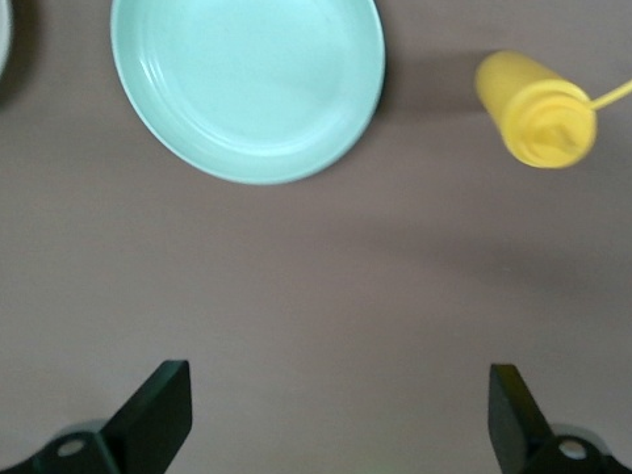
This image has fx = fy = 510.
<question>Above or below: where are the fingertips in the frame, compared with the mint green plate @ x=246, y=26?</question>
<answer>below</answer>
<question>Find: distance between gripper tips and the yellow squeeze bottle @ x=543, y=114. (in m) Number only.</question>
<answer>0.16</answer>
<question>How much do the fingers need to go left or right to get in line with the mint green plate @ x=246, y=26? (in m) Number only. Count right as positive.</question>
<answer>-0.09</answer>
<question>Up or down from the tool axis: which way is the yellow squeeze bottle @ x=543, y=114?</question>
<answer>up</answer>
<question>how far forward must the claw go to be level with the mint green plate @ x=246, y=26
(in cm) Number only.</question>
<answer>24</answer>
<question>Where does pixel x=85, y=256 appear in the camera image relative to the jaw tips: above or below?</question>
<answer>above</answer>
